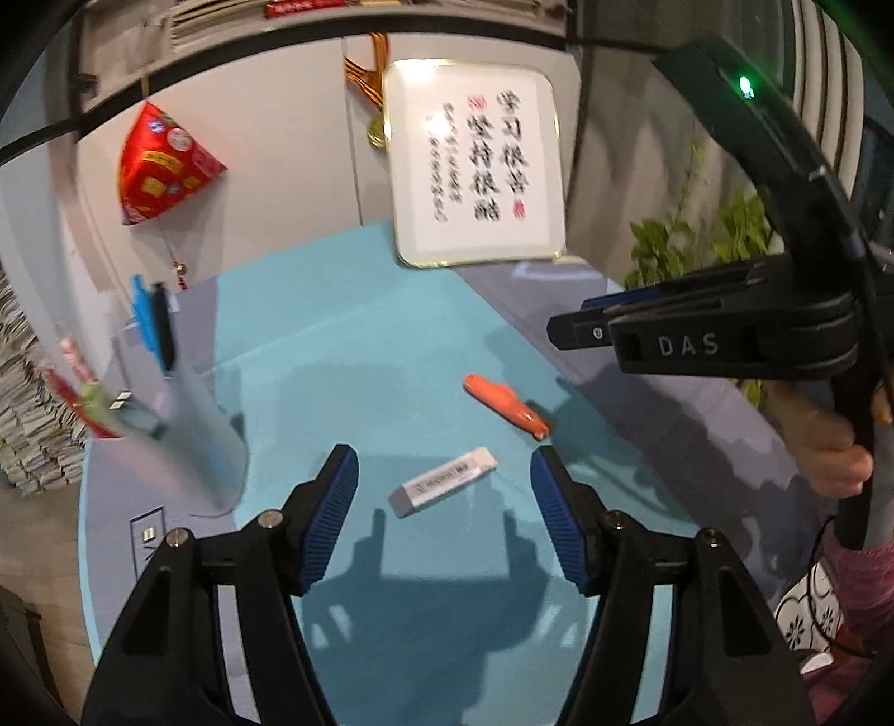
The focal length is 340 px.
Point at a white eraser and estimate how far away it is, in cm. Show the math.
Location: (429, 487)
Opposite edges: (391, 506), (492, 456)
Apparent size = sqrt((492 - 391)**2 + (506 - 456)**2) = 113 px
Actual size ~ 6.5 cm
Distance from the camera = focal length * actual size / apparent size = 340 * 6.5 / 113 = 19.6 cm
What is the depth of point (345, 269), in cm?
35.6
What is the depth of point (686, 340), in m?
0.077
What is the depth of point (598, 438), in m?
0.211
